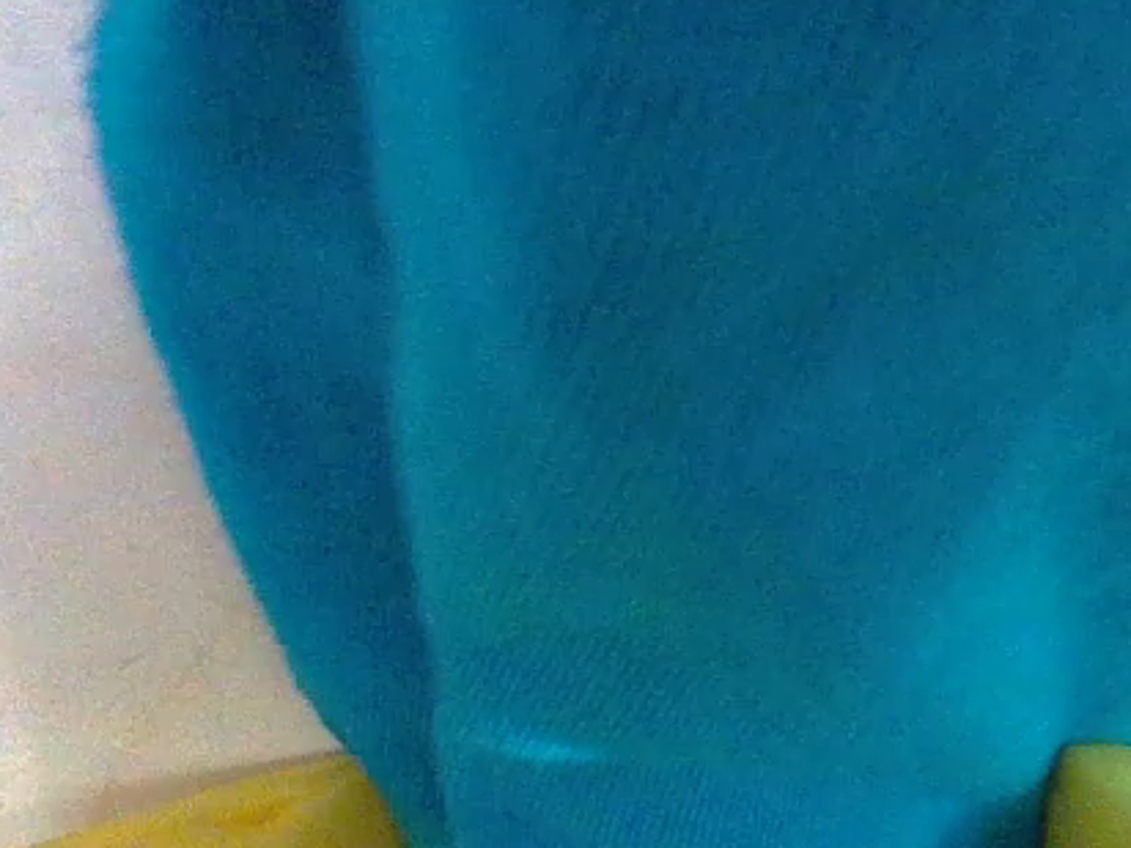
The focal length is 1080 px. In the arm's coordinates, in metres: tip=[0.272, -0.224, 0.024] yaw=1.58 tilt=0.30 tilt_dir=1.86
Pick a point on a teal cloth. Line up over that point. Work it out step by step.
Teal cloth: at (731, 204)
Going straight down, the gripper lands at: (716, 803)
Offset right in the image ≈ 0.000 m
Offset up in the image ≈ 0.052 m
Image right, in the arm's axes = (cos(yaw), sin(yaw)) = (cos(1.58), sin(1.58)) = (-0.009, 1.000)
Image up, in the arm's axes = (-sin(yaw), cos(yaw)) = (-1.000, -0.009)
Move = offset right · image right + offset up · image up = 0.000 · (-0.009, 1.000) + 0.052 · (-1.000, -0.009) = (-0.052, 0.000) m
New position = tip + move = (0.272, -0.224) + (-0.052, 0.000) = (0.220, -0.224) m
Length of the move = √((-0.052)² + 0.000²) = 0.052 m
Lined up before the move (within 0.02 m)? 0.052 ≥ 0.02, so no
